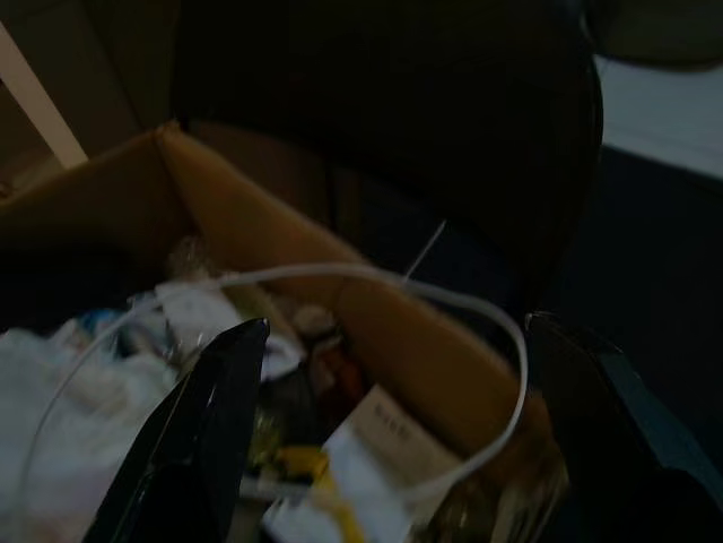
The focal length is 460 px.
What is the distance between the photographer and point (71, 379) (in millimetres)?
249

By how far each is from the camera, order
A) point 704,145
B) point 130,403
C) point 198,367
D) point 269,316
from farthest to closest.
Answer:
point 704,145 > point 269,316 > point 130,403 > point 198,367

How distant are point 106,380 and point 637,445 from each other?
266 mm

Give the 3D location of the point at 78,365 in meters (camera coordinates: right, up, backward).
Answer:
(-0.162, -0.057, -0.262)

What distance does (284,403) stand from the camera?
0.33 m

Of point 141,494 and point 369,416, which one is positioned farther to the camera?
point 369,416

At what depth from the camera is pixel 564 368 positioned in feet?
0.30

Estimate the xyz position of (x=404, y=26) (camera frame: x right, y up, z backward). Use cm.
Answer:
(3.2, 18.0, -34.4)

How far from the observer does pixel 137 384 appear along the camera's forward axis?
0.27 meters

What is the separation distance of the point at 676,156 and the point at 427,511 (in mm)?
861

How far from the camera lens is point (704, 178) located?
2.769 ft

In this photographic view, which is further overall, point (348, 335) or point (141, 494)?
point (348, 335)

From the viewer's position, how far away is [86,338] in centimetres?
34.9

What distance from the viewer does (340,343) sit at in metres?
0.38

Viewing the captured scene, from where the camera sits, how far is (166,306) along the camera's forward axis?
380 millimetres

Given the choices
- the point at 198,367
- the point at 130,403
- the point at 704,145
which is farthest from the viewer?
the point at 704,145

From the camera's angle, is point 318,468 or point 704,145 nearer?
point 318,468

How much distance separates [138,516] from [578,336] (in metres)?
0.08

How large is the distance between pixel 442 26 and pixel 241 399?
0.33 metres

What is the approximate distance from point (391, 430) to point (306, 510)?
8.5 centimetres

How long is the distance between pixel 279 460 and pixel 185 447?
0.25 meters

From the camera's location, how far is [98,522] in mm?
63

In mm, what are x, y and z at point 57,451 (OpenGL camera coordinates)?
(-143, -87, -216)
